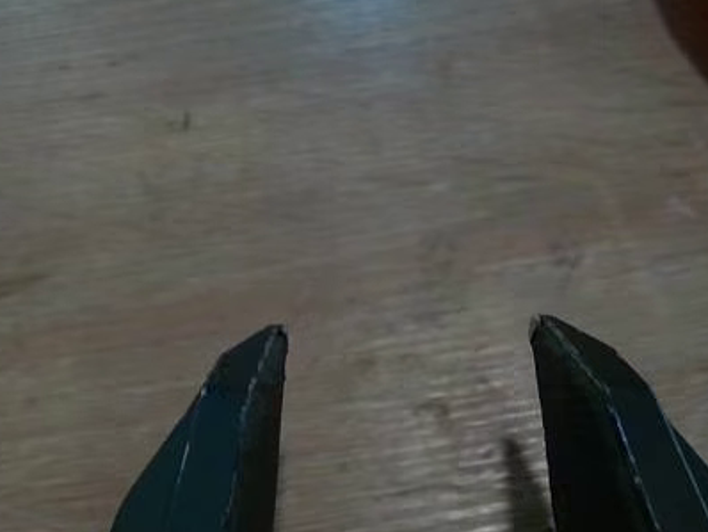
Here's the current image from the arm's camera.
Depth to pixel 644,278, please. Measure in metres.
0.148

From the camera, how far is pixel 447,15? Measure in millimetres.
204

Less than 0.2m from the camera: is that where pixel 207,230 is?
yes

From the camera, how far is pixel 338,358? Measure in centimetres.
14.0

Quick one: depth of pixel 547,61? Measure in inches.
7.5

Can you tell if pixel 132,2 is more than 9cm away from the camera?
yes

